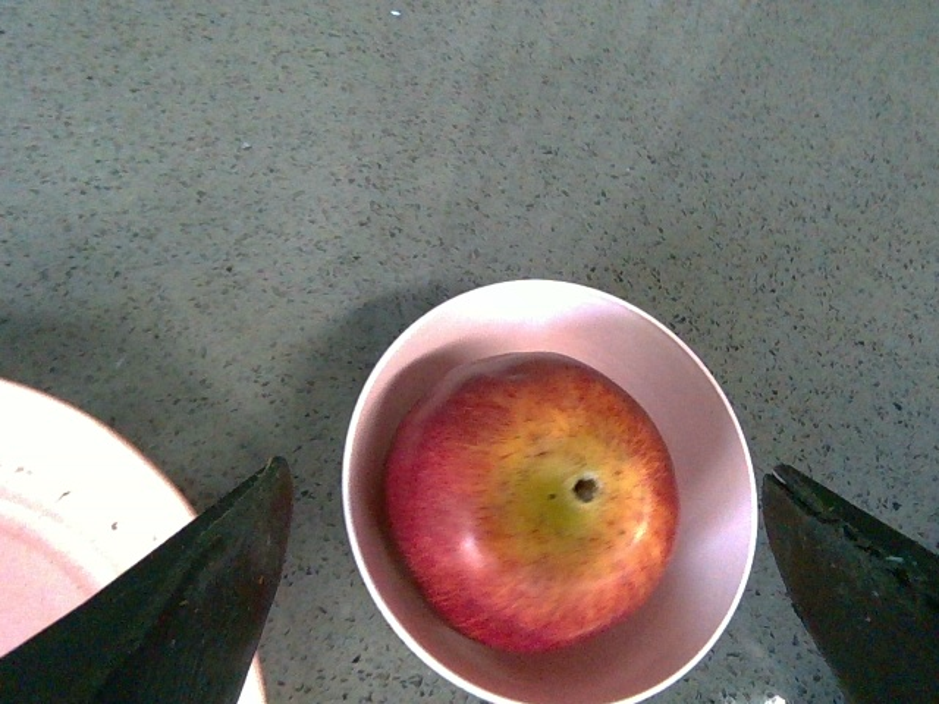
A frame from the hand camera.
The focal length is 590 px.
<question>fingertips to the plate seen at [85, 506], forward component along the tool axis only?</question>
<answer>0.050 m</answer>
<question>How far laterally do the gripper fingers have to travel to be aligned with the plate seen at [85, 506]?</question>
<answer>left: 0.122 m</answer>
<question>Am I, at my fingertips, closer than 0.02 m to the apple?</question>
<answer>no</answer>
<question>End effector frame, image vertical: up or down toward the plate seen at [85, 506]?</question>
<answer>down</answer>
